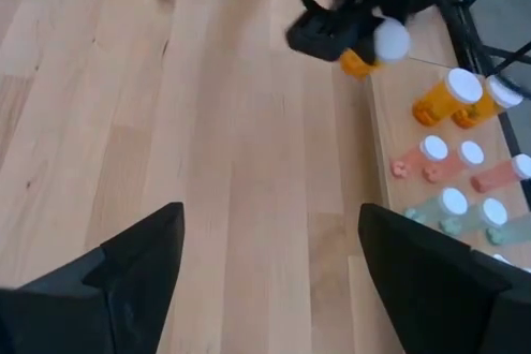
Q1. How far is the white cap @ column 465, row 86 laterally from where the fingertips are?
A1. Best guess: 25 centimetres to the right.

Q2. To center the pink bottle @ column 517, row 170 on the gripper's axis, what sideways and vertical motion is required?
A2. It's 30 centimetres to the right and 8 centimetres down.

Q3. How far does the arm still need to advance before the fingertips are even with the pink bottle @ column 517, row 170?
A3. That'd be 26 centimetres.

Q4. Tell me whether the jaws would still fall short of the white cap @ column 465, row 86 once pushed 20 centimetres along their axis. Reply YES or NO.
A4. YES.

